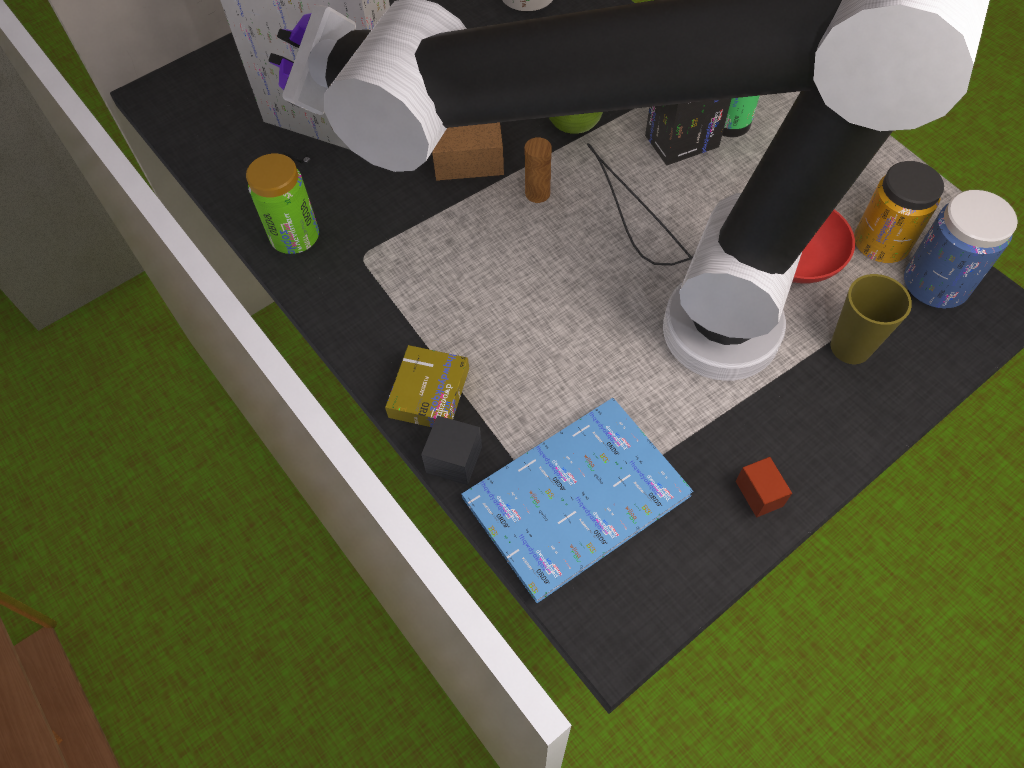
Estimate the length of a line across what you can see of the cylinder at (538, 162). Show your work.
Real size ≈ 8.7 cm
Opposite edges: (538, 137), (538, 202)
Apparent size = 202 - 137 = 65 px
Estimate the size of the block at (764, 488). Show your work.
Real size ≈ 5.2 cm
Opposite edges: (750, 464), (776, 508)
Apparent size = sqrt((776 - 750)^2 + (508 - 464)^2) = 51 px
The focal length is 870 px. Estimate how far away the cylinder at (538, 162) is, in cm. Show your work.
Depth = focal length * real size / apparent size = 870 * 8.7 / 65 = 116.4 cm
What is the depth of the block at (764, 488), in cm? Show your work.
Depth = focal length * real size / apparent size = 870 * 5.2 / 51 = 88.7 cm
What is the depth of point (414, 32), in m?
0.765
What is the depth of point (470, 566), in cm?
153.9
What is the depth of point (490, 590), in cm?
151.7
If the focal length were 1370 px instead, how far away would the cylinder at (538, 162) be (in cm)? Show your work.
Depth = focal length * real size / apparent size = 1370 * 8.7 / 65 = 183.4 cm
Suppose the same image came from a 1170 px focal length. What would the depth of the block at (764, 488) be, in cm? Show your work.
Depth = focal length * real size / apparent size = 1170 * 5.2 / 51 = 119.3 cm
